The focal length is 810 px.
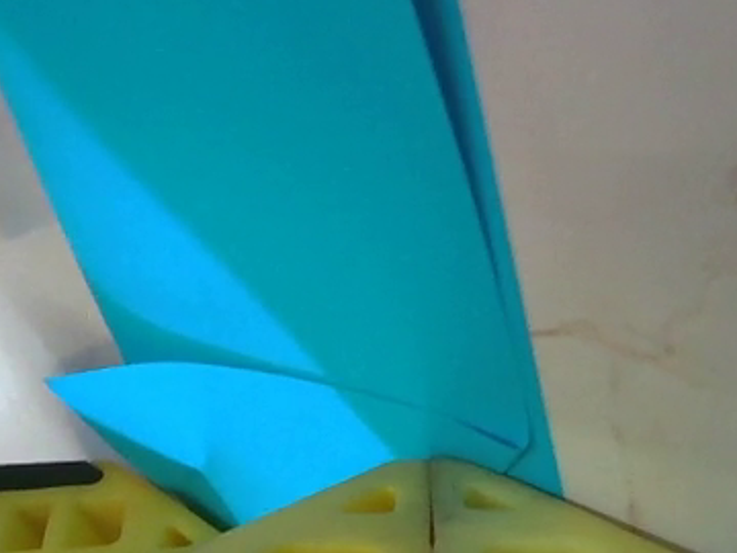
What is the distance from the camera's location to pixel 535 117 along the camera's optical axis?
62 millimetres

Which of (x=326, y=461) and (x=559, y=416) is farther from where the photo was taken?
(x=326, y=461)

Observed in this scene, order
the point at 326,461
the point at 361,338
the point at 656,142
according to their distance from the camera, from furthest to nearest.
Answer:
the point at 326,461
the point at 361,338
the point at 656,142

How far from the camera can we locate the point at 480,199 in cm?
7.1

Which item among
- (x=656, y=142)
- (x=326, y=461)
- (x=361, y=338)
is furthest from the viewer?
(x=326, y=461)

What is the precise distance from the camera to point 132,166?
4.80 inches

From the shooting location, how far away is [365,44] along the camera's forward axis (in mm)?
72

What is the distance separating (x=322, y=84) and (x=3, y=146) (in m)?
0.117

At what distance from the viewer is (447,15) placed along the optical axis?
0.210 feet

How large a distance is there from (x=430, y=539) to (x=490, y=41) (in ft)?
0.145

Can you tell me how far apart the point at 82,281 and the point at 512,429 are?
0.367 ft

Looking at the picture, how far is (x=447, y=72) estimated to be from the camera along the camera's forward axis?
67 millimetres

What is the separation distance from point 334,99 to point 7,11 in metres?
0.080

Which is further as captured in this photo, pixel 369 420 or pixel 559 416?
pixel 369 420

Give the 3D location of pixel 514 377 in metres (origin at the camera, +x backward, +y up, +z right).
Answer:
(-0.078, -0.010, 0.014)

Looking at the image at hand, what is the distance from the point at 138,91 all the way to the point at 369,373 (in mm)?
50

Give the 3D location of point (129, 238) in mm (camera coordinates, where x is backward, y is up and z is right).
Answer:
(-135, 6, -39)

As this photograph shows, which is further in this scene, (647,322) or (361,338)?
(361,338)

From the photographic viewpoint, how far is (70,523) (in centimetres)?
15.5

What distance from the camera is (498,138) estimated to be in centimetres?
6.6

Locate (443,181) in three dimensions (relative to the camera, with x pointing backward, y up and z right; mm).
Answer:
(-73, 9, 7)

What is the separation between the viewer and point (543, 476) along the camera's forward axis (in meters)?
0.081

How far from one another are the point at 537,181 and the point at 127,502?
122 millimetres
